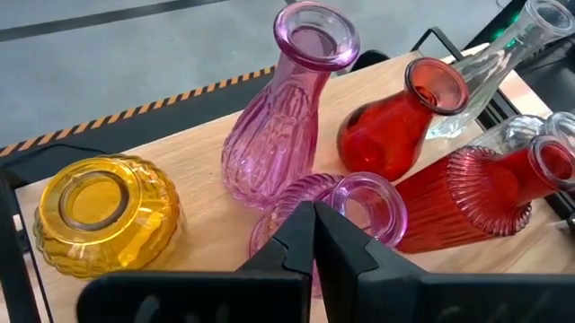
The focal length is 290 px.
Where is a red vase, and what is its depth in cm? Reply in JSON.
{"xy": [468, 196], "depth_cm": 16.5}
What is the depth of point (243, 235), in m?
0.212
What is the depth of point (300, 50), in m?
0.106
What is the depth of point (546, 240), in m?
0.456
